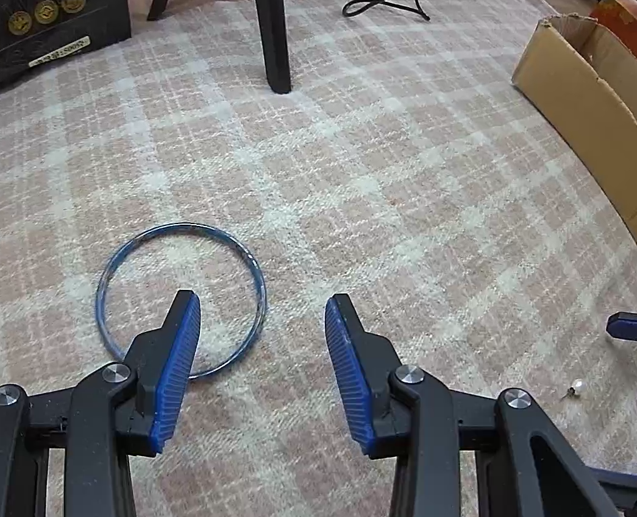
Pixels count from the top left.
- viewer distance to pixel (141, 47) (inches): 8
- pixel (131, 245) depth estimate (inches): 6
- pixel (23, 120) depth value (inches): 6
